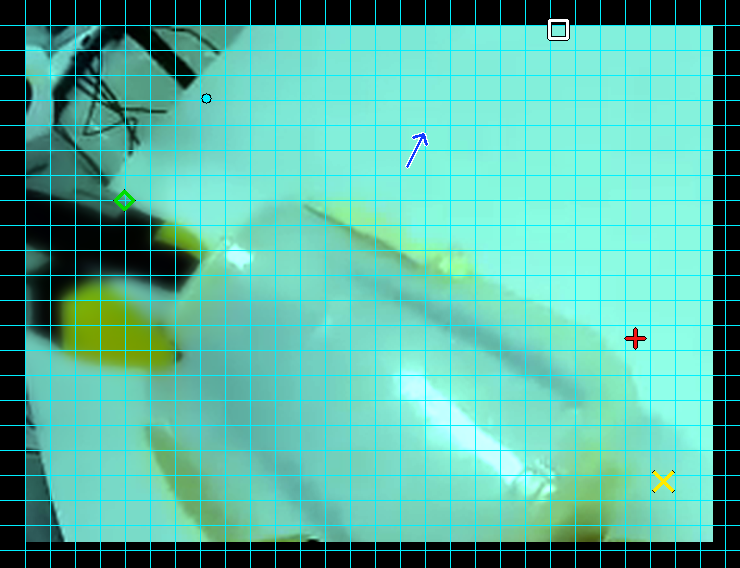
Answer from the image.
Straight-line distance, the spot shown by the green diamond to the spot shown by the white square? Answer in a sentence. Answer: The straight-line distance between the spot shown by the green diamond and the spot shown by the white square is 27.9 cm.
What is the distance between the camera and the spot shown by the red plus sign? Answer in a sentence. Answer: From the viewpoint of this photo, the spot shown by the red plus sign is 18.3 cm away.
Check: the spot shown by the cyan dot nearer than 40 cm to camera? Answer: no
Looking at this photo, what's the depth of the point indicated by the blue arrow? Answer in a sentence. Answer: The image puts the point indicated by the blue arrow at a depth of 31.7 cm.
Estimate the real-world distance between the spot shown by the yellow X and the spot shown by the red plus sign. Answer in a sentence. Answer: The straight-line distance between the spot shown by the yellow X and the spot shown by the red plus sign is 5.6 cm.
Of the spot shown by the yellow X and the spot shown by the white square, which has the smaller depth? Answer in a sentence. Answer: From the camera's viewpoint, the closer of the spot shown by the yellow X and the spot shown by the white square is the spot shown by the yellow X.
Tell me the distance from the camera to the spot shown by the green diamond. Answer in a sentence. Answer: The camera's distance to the spot shown by the green diamond comes out to 26.1 cm.
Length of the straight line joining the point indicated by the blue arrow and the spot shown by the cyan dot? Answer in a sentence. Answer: In the real scene, the point indicated by the blue arrow and the spot shown by the cyan dot are separated by 37.2 cm, point to point.
